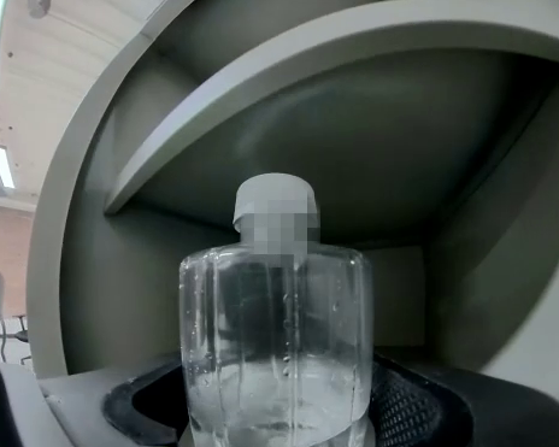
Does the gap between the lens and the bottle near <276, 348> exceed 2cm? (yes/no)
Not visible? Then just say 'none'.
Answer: Yes.
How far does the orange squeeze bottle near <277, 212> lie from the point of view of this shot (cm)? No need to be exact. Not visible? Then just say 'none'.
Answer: none
